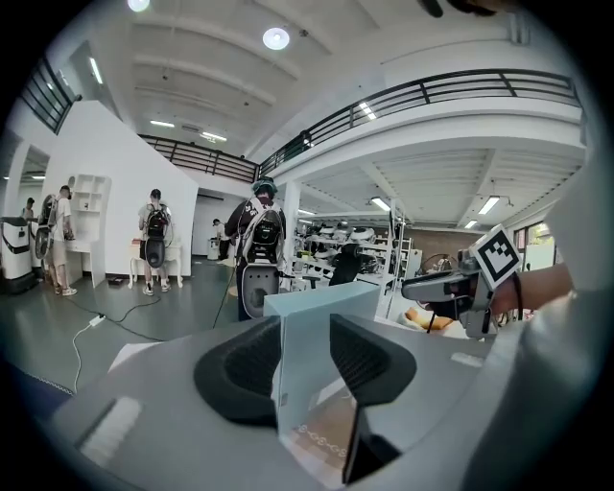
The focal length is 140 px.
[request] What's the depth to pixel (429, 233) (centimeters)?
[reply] 448.9 centimeters
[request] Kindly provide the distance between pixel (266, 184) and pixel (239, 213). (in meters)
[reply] 0.354 meters
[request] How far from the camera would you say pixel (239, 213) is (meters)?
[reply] 1.082 meters
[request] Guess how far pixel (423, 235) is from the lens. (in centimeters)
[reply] 463.9 centimeters
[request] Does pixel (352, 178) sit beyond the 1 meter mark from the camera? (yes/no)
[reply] Yes
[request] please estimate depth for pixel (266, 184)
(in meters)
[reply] 1.204 meters
